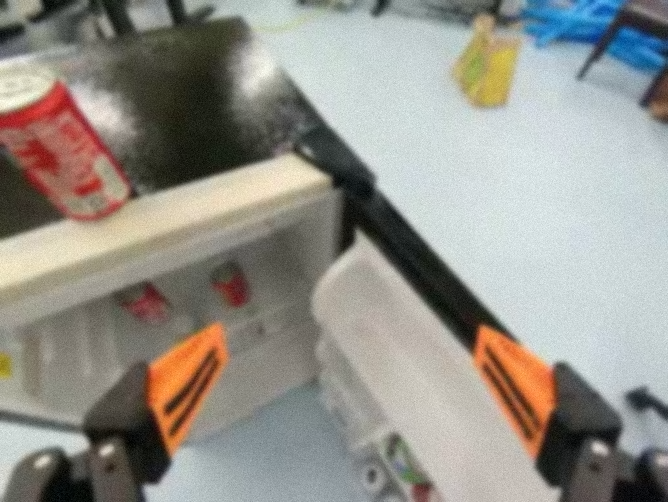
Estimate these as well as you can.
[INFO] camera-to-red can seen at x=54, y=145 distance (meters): 0.22
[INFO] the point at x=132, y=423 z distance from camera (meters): 0.11
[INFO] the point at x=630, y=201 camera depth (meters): 1.48
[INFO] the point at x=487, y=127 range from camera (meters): 1.79
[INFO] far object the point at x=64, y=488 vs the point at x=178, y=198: point at x=178, y=198
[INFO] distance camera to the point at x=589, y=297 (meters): 1.17
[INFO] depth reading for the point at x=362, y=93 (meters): 1.93
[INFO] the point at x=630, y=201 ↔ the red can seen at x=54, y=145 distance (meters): 2.08
